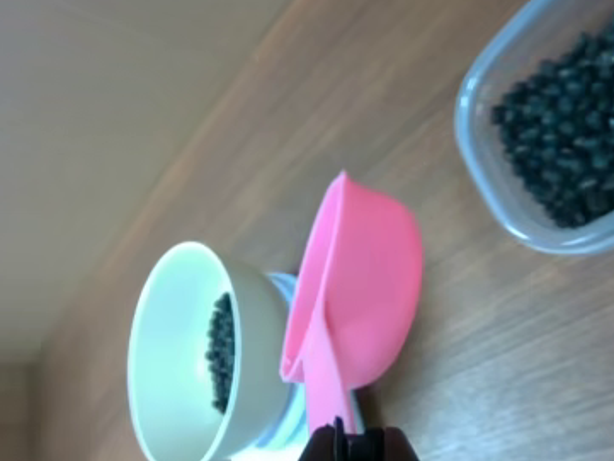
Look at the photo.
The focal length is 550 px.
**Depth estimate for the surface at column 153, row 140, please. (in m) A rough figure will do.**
0.67 m

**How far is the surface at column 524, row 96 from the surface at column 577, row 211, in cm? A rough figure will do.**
7 cm

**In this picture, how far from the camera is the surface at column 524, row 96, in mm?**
270 mm

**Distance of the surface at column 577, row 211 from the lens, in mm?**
241 mm

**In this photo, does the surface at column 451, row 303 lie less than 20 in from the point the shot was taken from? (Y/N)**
Y

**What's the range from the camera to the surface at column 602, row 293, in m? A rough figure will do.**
0.27 m

